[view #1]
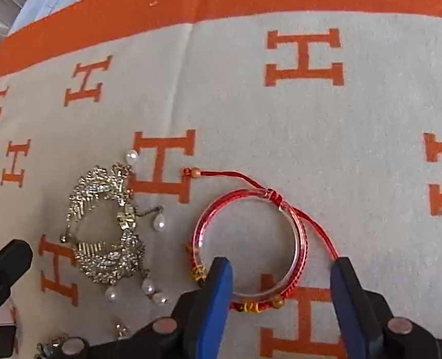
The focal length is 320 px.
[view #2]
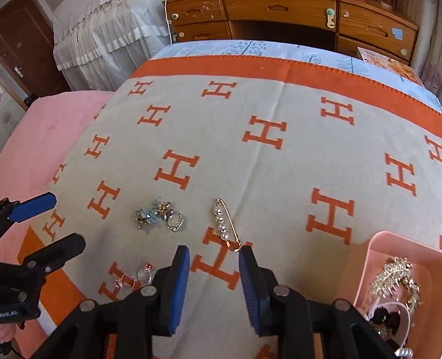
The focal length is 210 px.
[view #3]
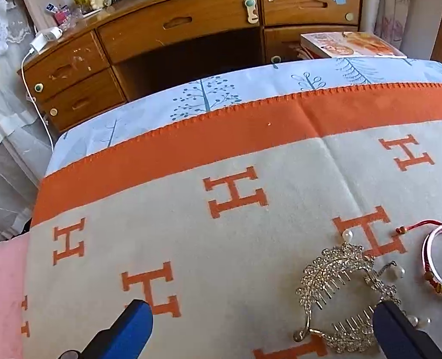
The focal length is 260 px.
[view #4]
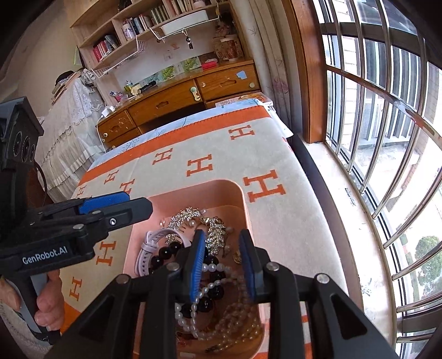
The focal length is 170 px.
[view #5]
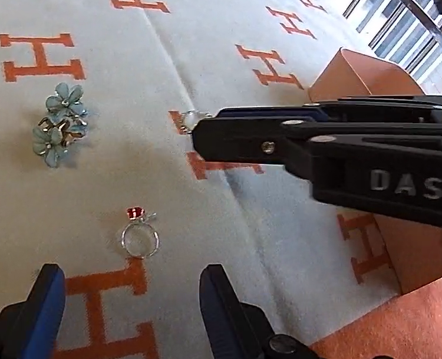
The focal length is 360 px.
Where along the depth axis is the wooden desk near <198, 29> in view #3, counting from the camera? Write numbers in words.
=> Seventy-two centimetres
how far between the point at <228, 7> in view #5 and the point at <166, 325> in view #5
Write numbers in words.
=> Twenty-eight centimetres
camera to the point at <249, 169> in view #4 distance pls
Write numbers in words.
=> Twenty-four centimetres
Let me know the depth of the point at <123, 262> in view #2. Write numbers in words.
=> Nineteen centimetres
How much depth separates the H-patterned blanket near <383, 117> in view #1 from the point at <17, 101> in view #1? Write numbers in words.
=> Thirteen centimetres
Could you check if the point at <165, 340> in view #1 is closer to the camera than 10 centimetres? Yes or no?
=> Yes
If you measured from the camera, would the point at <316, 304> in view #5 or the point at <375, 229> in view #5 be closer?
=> The point at <316, 304> in view #5
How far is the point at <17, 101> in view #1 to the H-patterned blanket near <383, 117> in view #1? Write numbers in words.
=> Thirty-four centimetres
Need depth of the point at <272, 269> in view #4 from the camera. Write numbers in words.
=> Seven centimetres
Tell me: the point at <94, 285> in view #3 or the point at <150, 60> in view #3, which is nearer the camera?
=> The point at <94, 285> in view #3
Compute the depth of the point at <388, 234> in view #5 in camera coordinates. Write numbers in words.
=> Twenty-three centimetres
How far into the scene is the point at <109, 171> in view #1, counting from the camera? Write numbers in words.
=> Twenty centimetres
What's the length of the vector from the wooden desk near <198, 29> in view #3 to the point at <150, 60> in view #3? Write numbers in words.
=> Twenty centimetres
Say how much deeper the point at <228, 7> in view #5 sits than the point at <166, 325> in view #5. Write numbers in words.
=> Seventeen centimetres
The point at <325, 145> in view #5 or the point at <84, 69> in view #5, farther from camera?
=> The point at <84, 69> in view #5
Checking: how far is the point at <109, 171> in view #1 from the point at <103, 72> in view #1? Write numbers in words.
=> Nine centimetres
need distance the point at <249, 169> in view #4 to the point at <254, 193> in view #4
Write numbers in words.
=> Five centimetres
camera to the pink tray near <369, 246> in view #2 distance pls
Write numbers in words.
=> Eleven centimetres
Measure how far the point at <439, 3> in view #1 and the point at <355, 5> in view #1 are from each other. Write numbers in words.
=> Six centimetres
